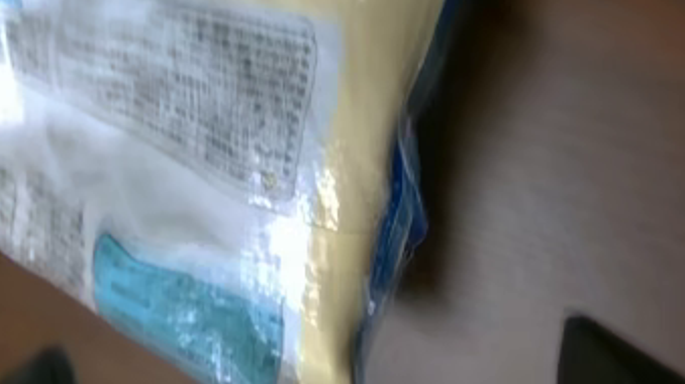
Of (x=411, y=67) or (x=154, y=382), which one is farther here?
(x=154, y=382)

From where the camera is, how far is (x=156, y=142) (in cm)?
16.7

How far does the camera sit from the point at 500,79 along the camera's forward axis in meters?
0.159

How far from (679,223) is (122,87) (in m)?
0.139

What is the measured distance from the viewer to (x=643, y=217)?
15.9 centimetres

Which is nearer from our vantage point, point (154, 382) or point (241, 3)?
point (241, 3)

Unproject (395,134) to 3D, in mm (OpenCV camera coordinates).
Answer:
(11, -12, 140)

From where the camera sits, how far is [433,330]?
0.201m

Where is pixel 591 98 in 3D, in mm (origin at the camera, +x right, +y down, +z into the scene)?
(56, -22, 152)

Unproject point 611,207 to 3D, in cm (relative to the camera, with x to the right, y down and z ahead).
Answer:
(6.4, 0.3, 16.1)

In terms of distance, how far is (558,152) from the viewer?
6.34 inches

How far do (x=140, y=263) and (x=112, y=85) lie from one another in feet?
0.165

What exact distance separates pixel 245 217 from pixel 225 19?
0.048 meters

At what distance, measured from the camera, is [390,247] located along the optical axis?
15.5cm

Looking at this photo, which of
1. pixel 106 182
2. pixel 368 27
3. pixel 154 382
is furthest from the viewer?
pixel 154 382

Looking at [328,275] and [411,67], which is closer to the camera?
[411,67]

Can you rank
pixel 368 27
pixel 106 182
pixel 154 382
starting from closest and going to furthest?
pixel 368 27 → pixel 106 182 → pixel 154 382

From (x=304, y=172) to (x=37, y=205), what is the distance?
0.334 ft

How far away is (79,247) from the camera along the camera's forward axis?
194 millimetres

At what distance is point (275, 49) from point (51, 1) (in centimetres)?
7.0

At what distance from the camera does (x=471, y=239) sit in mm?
181

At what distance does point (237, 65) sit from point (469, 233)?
0.255 ft

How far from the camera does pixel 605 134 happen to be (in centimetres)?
15.5
